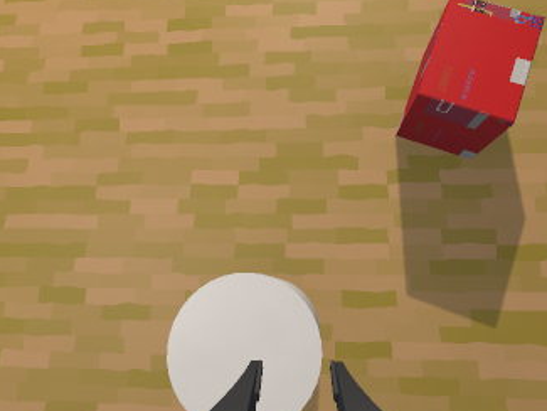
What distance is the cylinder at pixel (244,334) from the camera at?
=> Roughly 14.5 cm.
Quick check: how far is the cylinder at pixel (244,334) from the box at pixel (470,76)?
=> Roughly 16.8 cm.
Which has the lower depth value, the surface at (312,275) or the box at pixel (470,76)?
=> The box at pixel (470,76).
